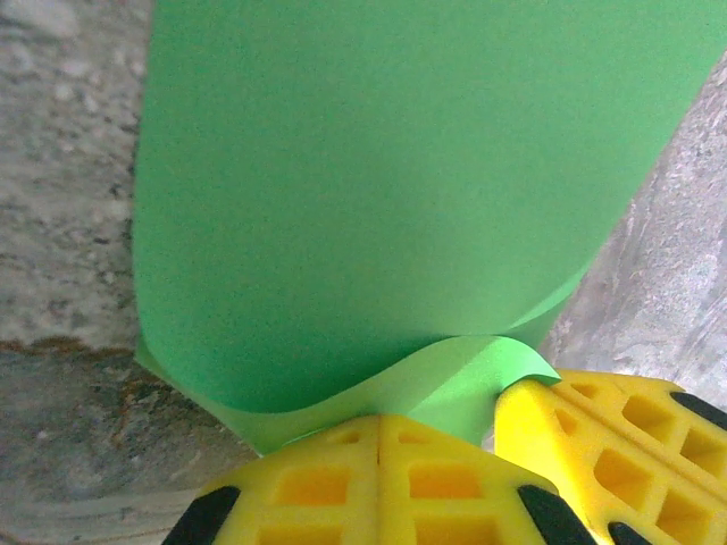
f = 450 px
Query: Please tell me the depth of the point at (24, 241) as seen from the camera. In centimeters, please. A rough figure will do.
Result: 4 centimeters
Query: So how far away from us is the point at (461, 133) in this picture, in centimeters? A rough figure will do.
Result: 7 centimeters
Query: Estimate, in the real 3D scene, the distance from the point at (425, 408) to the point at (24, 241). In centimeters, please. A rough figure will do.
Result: 8 centimeters
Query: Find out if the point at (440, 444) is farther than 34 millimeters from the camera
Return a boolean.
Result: True
